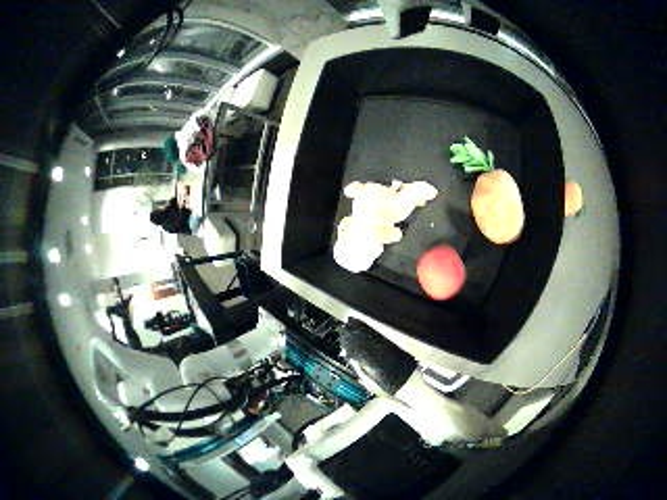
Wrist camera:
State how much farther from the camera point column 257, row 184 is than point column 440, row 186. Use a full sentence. Relative to the camera, point column 257, row 184 is deeper than point column 440, row 186 by 110 centimetres.
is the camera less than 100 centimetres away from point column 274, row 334 Yes.
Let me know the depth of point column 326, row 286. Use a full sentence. The distance between the lens and point column 326, row 286 is 25 centimetres.
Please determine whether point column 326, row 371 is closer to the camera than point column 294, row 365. Yes.
